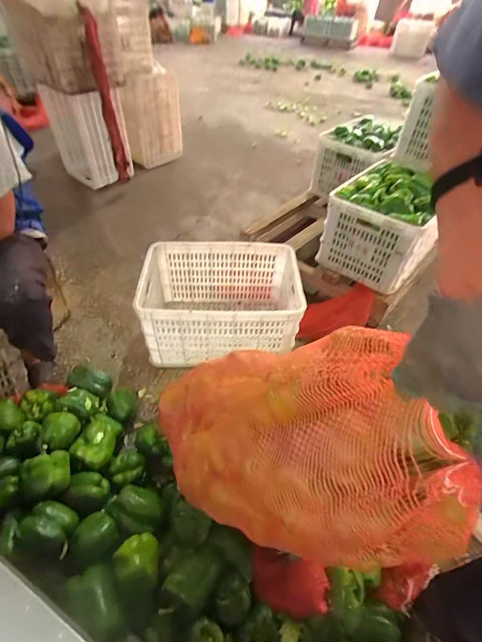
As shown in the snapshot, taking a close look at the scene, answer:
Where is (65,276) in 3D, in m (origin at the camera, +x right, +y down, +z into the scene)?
(-0.759, -0.195, 1.420)

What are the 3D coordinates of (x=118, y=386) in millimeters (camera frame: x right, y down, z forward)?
(-395, 212, 1057)

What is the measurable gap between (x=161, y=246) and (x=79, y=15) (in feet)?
5.32

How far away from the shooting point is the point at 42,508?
68.2 cm

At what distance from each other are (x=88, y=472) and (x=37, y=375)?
1.392 feet

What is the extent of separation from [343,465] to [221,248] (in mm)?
911

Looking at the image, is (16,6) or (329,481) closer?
(329,481)

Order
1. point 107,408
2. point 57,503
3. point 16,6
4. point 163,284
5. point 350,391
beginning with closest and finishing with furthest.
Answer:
point 350,391
point 57,503
point 107,408
point 163,284
point 16,6

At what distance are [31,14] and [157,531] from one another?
84.94 inches

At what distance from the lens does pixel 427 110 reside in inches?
51.50

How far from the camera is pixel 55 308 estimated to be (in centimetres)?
121.1

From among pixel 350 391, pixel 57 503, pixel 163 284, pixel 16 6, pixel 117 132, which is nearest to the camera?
pixel 350 391

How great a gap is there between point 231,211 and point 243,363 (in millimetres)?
1293

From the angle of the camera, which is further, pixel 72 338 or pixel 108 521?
pixel 72 338

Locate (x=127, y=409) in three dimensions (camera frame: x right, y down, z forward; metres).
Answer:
(-0.336, 0.261, 0.971)

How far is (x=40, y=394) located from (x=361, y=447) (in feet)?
2.91

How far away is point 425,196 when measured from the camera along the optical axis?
111.9 cm

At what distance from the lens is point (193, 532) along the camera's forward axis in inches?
27.87

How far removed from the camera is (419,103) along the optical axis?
129.8 centimetres

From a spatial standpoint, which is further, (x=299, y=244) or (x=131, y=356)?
(x=299, y=244)

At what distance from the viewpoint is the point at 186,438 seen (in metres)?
0.71

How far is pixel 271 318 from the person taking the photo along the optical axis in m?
0.96

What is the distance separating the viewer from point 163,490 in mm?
814
